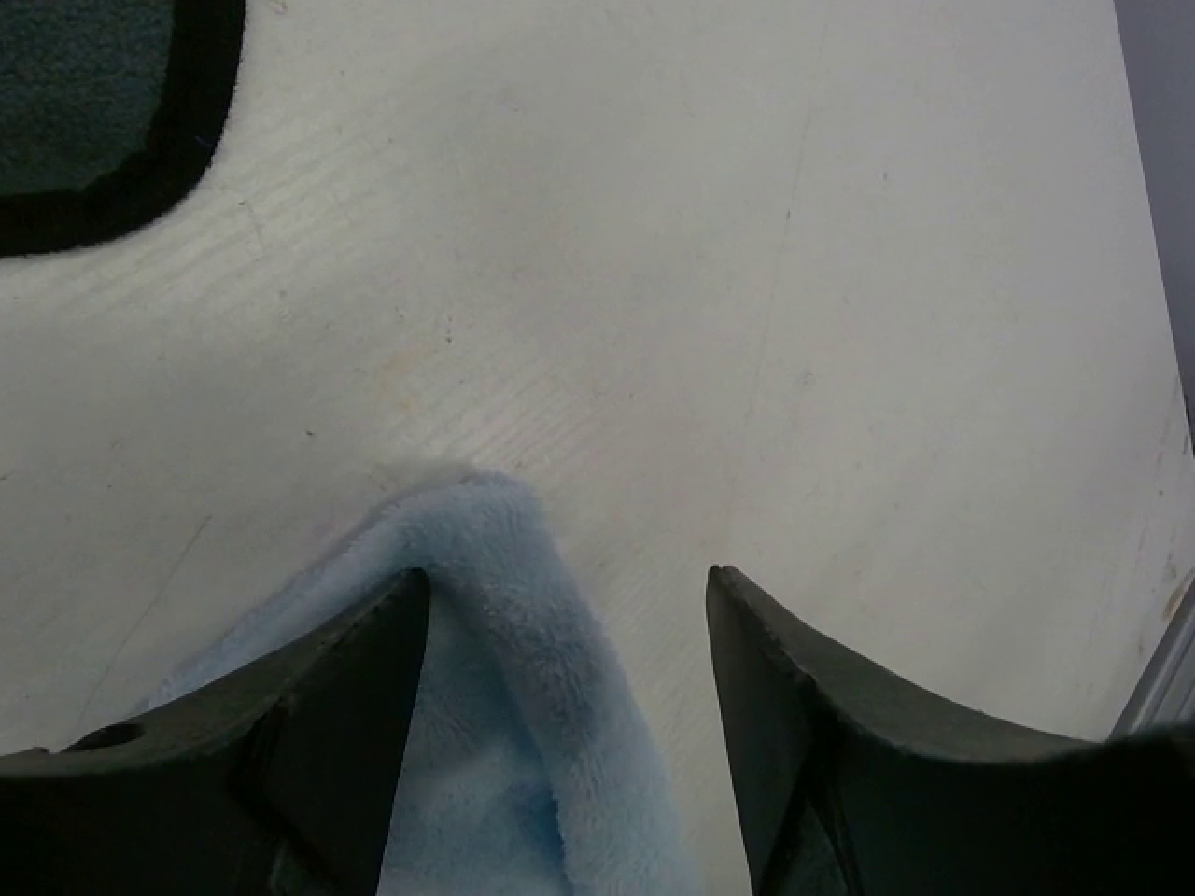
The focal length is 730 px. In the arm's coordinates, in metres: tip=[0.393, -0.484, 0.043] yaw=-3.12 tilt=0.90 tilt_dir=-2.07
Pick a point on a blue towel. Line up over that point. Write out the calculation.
Blue towel: pixel (533, 783)
Going straight down, the gripper lands at: (525, 554)
Offset right in the image ≈ 0.001 m
Offset up in the image ≈ -0.054 m
Image right, in the arm's axes = (cos(yaw), sin(yaw)) = (cos(-3.12), sin(-3.12)) = (-1.000, -0.022)
Image up, in the arm's axes = (-sin(yaw), cos(yaw)) = (0.022, -1.000)
Move = offset right × image right + offset up × image up = 0.001 × (-1.000, -0.022) + (-0.054) × (0.022, -1.000) = (-0.002, 0.054) m
Goal = tip + move = (0.393, -0.484) + (-0.002, 0.054) = (0.391, -0.430) m
Distance to move = √((-0.002)² + 0.054²) = 0.054 m
Lined up to begin with (within 0.02 m)? 0.054 ≥ 0.02, so no
